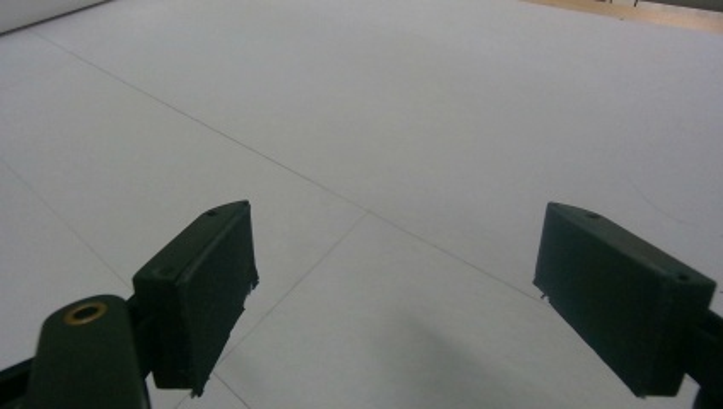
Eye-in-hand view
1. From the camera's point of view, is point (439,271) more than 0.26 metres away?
No
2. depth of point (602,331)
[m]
0.078
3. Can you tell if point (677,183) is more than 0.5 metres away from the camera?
No
